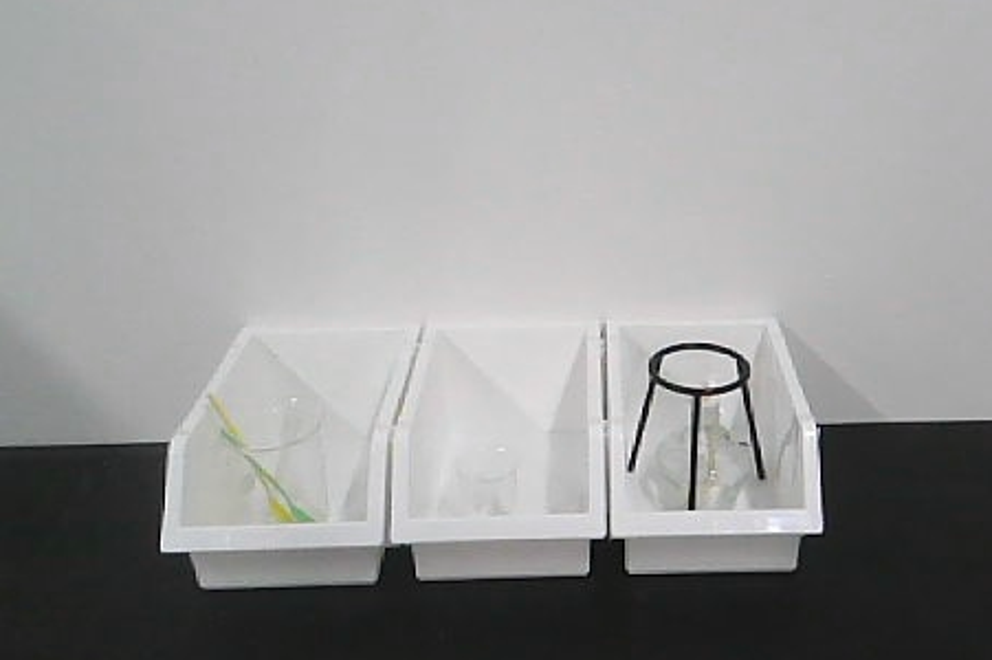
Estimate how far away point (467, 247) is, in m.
0.927
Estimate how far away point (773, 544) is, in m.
0.800
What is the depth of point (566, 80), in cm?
87.5
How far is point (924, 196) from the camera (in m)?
0.927
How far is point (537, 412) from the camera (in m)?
0.985
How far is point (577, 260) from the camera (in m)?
0.939
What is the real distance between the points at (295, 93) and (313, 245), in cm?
12.8
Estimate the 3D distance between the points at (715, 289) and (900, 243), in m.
0.166
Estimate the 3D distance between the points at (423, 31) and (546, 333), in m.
0.276
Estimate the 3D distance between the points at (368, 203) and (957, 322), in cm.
52.9
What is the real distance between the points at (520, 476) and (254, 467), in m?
0.215
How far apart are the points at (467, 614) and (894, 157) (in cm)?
50.4
